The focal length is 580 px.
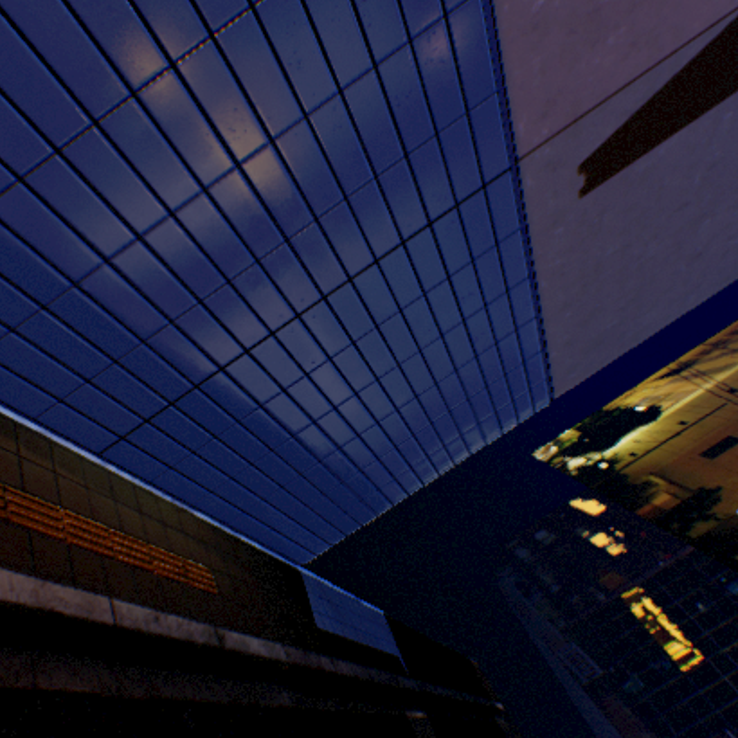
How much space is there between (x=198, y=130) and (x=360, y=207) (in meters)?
1.42

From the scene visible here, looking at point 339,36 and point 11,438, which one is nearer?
point 339,36

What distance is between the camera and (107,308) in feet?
13.7

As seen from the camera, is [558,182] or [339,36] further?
[558,182]

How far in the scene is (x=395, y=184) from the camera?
4.69 m

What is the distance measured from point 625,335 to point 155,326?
6.45m

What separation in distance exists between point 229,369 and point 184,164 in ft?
6.25

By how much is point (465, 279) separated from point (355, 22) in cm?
266

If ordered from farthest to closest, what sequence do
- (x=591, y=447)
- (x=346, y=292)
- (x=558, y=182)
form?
1. (x=591, y=447)
2. (x=558, y=182)
3. (x=346, y=292)

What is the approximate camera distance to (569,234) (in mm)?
6177

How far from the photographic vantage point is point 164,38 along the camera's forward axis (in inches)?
130

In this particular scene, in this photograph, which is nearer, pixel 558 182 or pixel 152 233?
pixel 152 233

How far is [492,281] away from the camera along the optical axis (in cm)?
607

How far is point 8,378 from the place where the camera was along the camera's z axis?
4167mm

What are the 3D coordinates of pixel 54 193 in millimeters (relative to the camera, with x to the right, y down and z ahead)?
(-1922, -1058, 3524)

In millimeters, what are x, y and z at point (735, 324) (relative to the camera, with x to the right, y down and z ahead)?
(30501, -3446, 50203)

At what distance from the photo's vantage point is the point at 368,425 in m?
6.79

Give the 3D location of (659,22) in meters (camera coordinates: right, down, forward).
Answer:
(2.28, -2.70, 4.91)

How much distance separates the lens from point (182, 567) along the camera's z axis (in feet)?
17.2

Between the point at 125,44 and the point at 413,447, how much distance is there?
18.2 feet

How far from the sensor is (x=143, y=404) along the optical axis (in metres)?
4.94

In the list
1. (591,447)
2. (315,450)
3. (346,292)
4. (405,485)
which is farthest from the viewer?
(591,447)

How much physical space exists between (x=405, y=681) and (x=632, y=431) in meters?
37.5
